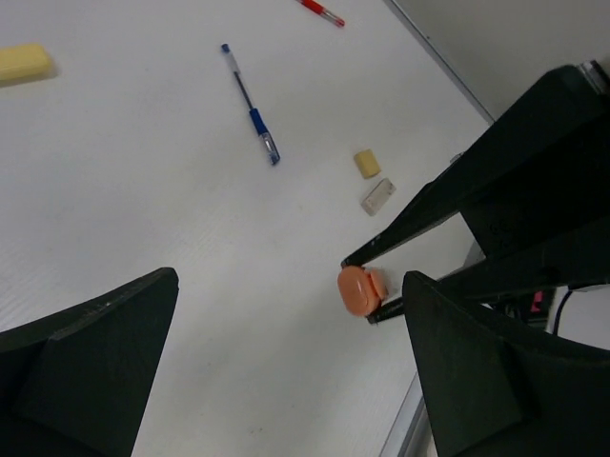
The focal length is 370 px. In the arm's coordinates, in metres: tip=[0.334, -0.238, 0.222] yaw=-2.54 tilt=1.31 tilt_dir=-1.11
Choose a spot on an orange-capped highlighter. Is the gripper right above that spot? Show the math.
Orange-capped highlighter: at (363, 289)
Going straight down, the gripper lands at: (184, 333)
Error right in the image ≈ 0.041 m
Error up in the image ≈ 0.001 m
Image right, in the arm's axes = (cos(yaw), sin(yaw)) = (cos(-2.54), sin(-2.54)) = (-0.824, -0.566)
Image up, in the arm's axes = (-sin(yaw), cos(yaw)) = (0.566, -0.824)
Move = error right × image right + error up × image up = 0.041 × (-0.824, -0.566) + 0.001 × (0.566, -0.824) = (-0.033, -0.024) m
New position = tip + move = (0.334, -0.238) + (-0.033, -0.024) = (0.301, -0.262) m
Length of the move = √((-0.033)² + (-0.024)²) = 0.041 m
Lined up (within 0.02 m)? 0.041 ≥ 0.02, so no
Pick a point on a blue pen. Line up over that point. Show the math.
Blue pen: at (261, 129)
Going straight down, the gripper lands at: (184, 333)
Error right in the image ≈ 0.051 m
Error up in the image ≈ 0.217 m
Image right, in the arm's axes = (cos(yaw), sin(yaw)) = (cos(-2.54), sin(-2.54)) = (-0.824, -0.566)
Image up, in the arm's axes = (-sin(yaw), cos(yaw)) = (0.566, -0.824)
Move = error right × image right + error up × image up = 0.051 × (-0.824, -0.566) + 0.217 × (0.566, -0.824) = (0.081, -0.208) m
New position = tip + move = (0.334, -0.238) + (0.081, -0.208) = (0.415, -0.446) m
Length of the move = √(0.081² + (-0.208)²) = 0.223 m
Lined up before moving (within 0.02 m)? 0.223 ≥ 0.02, so no
